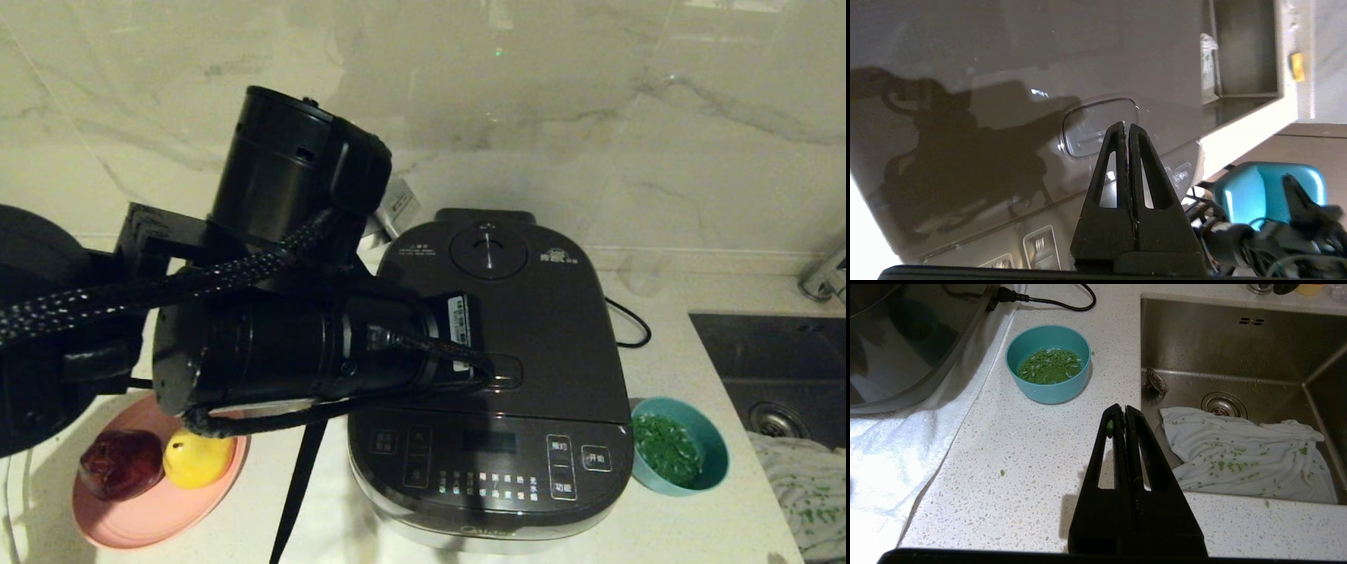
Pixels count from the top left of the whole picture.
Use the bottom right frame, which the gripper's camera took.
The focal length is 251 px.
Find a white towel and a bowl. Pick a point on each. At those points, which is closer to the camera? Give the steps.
White towel: at (1242, 454), depth ≈ 48.6 cm
Bowl: at (1049, 361), depth ≈ 35.0 cm
Compare the depths: 35.0 < 48.6
Closer to the camera: bowl
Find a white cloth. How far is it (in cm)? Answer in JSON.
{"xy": [908, 450], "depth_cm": 27.7}
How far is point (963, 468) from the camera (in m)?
0.282
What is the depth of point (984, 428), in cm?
30.9
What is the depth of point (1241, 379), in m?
0.591
